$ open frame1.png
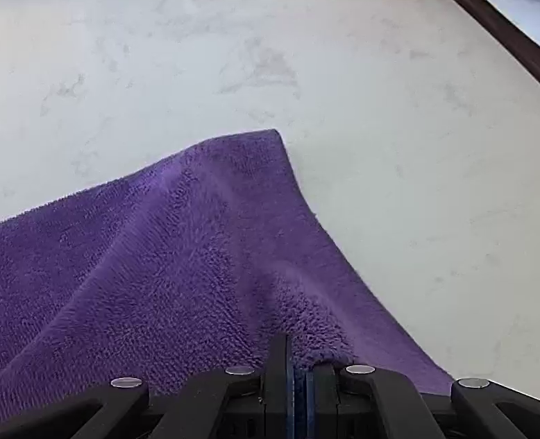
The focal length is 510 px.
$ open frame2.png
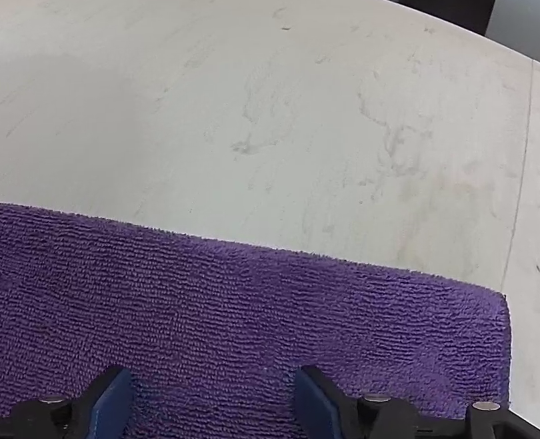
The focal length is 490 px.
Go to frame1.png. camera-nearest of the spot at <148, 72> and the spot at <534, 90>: spot at <148, 72>
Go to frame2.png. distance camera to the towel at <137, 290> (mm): 159
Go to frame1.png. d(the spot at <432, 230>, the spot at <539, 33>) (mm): 440
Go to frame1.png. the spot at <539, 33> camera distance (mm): 571
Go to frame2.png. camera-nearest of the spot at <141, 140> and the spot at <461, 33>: spot at <141, 140>
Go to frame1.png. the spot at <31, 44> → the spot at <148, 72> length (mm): 117
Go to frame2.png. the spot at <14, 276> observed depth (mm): 160
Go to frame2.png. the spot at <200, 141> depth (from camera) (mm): 250
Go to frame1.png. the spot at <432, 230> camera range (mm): 302
